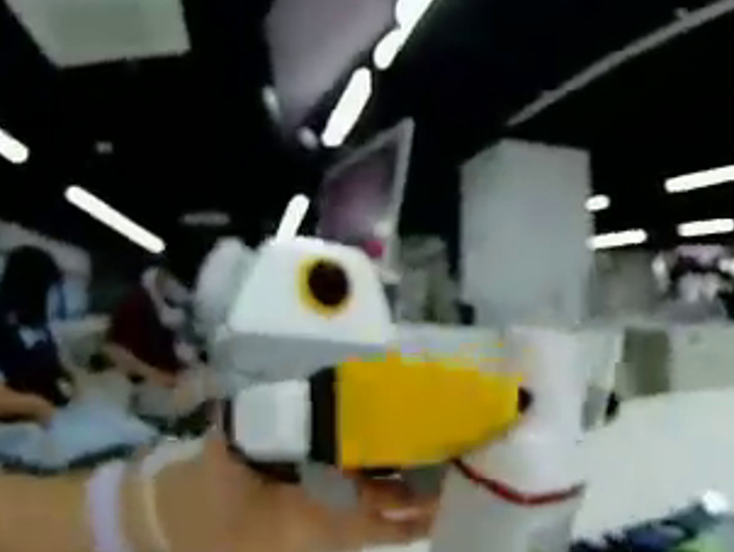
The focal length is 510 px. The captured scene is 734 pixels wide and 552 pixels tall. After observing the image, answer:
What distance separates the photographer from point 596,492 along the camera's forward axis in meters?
0.323

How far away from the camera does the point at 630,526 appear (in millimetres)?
253

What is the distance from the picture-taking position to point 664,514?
0.254 m

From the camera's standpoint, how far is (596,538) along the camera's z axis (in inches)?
9.82

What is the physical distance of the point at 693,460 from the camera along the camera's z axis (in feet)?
1.074
